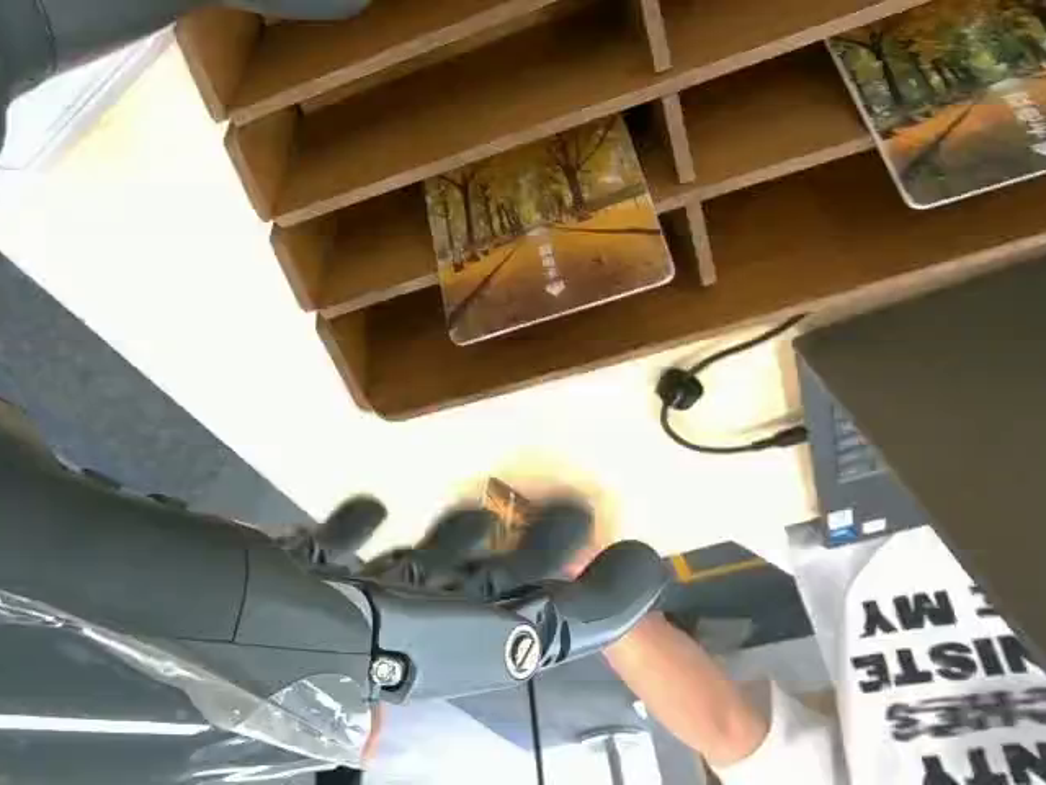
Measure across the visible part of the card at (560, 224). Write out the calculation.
True span ≈ 5.4 cm
Edge pixels: (439, 263), (649, 196)
Apparent span = √((649 − 439)² + (263 − 196)²) = 220 px
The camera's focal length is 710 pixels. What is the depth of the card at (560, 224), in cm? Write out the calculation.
Depth = focal length × true span ÷ apparent span = 710 × 5.4 ÷ 220 = 17.4 cm
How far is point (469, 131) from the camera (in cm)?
17.2
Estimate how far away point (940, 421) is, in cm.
26.6
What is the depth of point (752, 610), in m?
2.616
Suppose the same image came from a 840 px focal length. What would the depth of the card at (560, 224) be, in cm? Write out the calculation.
Depth = focal length × true span ÷ apparent span = 840 × 5.4 ÷ 220 = 20.6 cm
